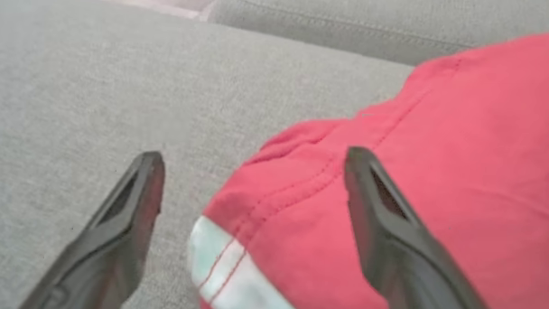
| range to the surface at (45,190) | 186 mm. |
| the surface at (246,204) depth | 128 mm. |
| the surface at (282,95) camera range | 262 mm. |
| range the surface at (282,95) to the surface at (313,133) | 99 mm. |
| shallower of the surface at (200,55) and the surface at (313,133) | The surface at (313,133). |
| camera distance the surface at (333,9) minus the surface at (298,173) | 335 mm. |
